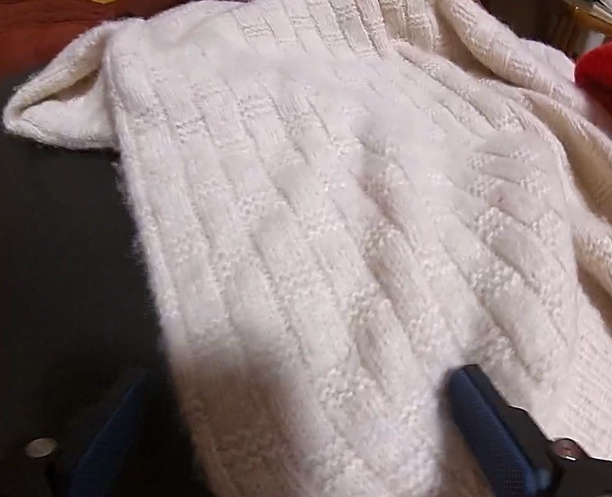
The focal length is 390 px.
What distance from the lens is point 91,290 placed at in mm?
139

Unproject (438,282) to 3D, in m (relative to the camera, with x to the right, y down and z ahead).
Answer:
(0.044, 0.011, 0.121)

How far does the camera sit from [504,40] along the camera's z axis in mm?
224

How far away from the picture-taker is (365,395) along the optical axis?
0.336 ft

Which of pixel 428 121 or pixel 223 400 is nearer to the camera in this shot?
pixel 223 400

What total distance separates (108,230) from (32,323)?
0.181 ft

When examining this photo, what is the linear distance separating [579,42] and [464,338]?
2.998 feet

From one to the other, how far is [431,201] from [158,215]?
108 millimetres

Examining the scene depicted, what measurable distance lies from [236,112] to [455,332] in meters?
0.136

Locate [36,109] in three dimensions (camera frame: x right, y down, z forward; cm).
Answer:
(-17.2, -9.0, 18.9)

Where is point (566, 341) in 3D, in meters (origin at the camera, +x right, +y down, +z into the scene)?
(0.085, 0.030, 0.101)

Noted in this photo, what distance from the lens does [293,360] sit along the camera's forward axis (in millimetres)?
112

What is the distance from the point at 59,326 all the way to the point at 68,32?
0.467 metres

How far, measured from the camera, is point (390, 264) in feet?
0.413

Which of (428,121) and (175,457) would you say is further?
(428,121)

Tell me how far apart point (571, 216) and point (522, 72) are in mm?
137

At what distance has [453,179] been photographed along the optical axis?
155 millimetres

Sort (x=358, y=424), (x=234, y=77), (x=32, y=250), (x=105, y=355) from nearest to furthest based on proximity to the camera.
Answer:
(x=358, y=424) < (x=105, y=355) < (x=32, y=250) < (x=234, y=77)

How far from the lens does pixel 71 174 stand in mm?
180

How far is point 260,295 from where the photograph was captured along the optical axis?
0.125 metres

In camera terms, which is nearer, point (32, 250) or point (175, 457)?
point (175, 457)

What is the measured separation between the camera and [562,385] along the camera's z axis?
98mm

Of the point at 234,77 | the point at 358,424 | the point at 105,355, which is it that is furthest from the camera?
the point at 234,77
